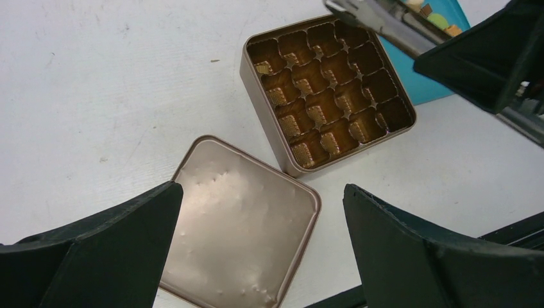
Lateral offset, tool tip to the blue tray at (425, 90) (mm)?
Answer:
Right 249 millimeters.
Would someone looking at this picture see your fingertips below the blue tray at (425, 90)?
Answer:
Yes.
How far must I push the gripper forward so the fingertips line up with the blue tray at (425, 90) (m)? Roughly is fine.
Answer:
Approx. 0.28 meters.
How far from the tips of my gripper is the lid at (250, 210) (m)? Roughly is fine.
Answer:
Approx. 0.21 meters.
